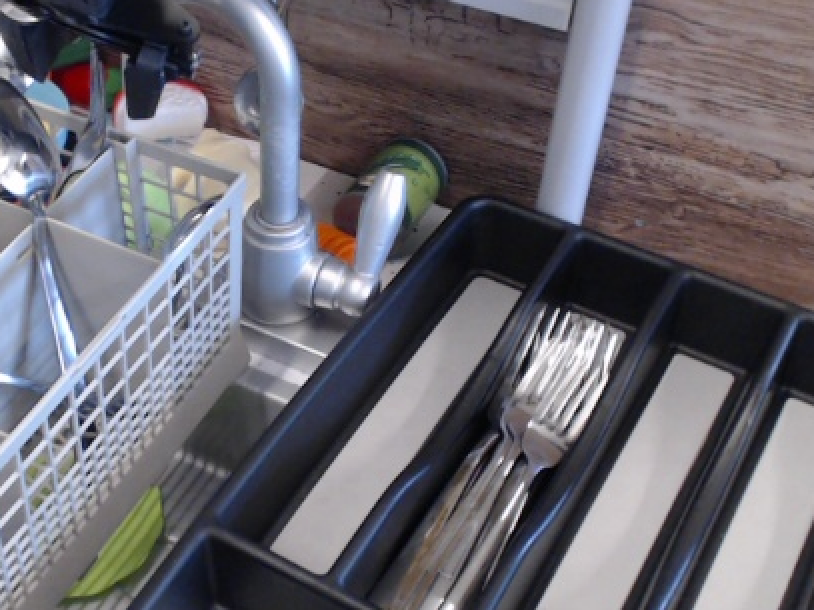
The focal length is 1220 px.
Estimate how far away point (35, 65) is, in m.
0.558
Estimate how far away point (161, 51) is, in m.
0.508
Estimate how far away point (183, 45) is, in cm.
49.6
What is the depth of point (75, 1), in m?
0.487
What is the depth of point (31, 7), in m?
0.518
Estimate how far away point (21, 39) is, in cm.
52.9
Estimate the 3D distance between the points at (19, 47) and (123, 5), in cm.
6.2
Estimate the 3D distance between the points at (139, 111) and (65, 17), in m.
0.064
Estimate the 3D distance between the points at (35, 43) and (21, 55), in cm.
1.0
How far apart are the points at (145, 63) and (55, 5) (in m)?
0.043
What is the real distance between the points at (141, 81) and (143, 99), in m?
0.016
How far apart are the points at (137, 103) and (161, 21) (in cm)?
5.2
